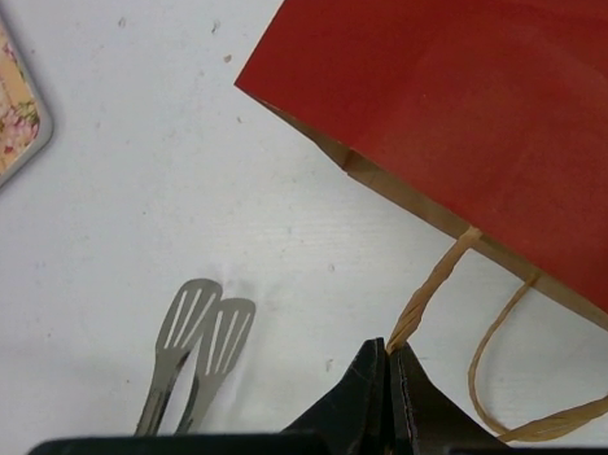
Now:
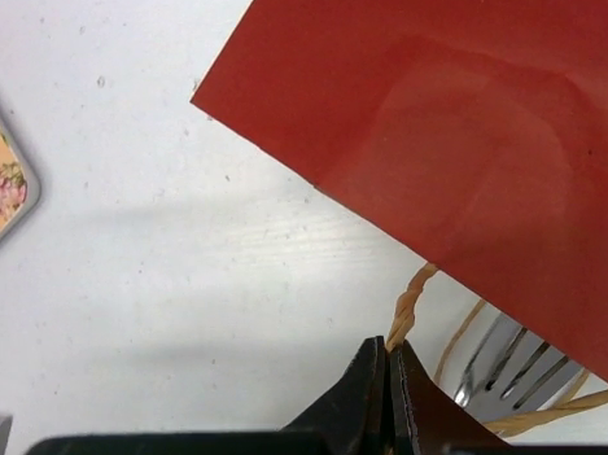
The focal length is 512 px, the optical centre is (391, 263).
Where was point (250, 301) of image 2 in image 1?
[252, 246]
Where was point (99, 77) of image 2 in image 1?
[120, 18]
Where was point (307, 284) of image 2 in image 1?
[312, 230]
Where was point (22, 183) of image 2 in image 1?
[36, 121]
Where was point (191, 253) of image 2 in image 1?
[196, 196]
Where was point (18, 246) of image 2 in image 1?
[26, 186]
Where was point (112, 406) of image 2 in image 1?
[103, 352]
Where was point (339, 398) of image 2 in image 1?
on the gripper
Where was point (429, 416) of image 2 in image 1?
on the gripper
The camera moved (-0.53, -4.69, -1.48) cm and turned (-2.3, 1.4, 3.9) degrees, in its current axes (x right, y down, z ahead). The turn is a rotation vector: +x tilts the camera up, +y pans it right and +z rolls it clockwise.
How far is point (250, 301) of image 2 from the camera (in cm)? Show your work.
In image 1: (252, 246)
Lens distortion: small
With the camera's turn undone = (252, 246) rotated by (2.3, -1.4, -3.9) degrees = (237, 235)
Shift in y = 235 − 301 = -66 px
Pixels from centre = 235 − 263 = -28 px
Depth = (focal length × move down − pixels from centre × move ahead) / shift = (512 × (-4.69) − (-28) × (-1.48)) / (-66) = (-2401.28 − 41.44) / (-66) = -2442.72 / (-66) = 37.0 cm
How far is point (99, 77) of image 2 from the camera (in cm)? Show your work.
In image 1: (120, 18)
Lens distortion: small
With the camera's turn undone = (120, 18) rotated by (2.3, -1.4, -3.9) degrees = (81, 9)
Shift in y = 9 − 77 = -68 px
Pixels from centre = 9 − 263 = -254 px
Depth = (focal length × move down − pixels from centre × move ahead) / shift = (512 × (-4.69) − (-254) × (-1.48)) / (-68) = (-2401.28 − 375.92) / (-68) = -2777.2 / (-68) = 40.8 cm
